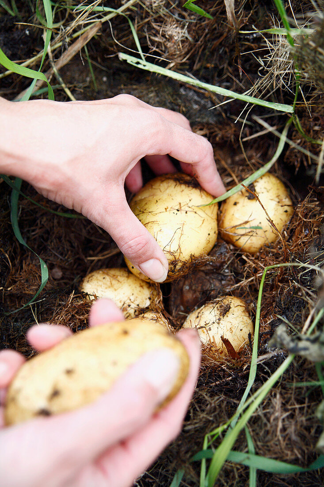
How far does the potato held in palm at pixel 87,368 extend at its longest? Give it in centimeters. A rough figure will do.
8
nearer the camera? the brown stick at pixel 269,220 or the potato held in palm at pixel 87,368
potato held in palm
